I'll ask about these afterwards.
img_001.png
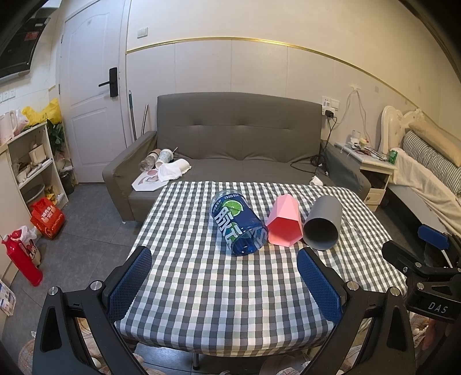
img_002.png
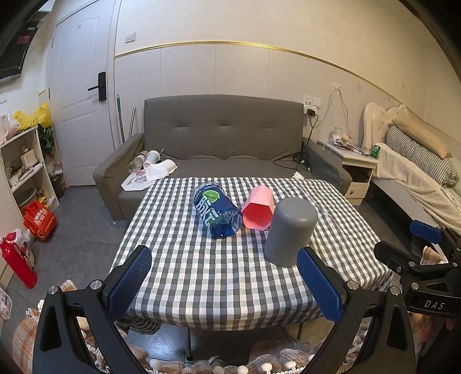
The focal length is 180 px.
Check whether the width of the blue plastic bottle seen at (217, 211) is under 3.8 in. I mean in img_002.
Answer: Yes.
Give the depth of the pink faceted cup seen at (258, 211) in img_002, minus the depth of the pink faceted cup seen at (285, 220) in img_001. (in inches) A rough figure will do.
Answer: 2 in.
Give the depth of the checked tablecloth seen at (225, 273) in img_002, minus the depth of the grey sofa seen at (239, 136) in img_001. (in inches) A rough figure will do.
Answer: -33 in.
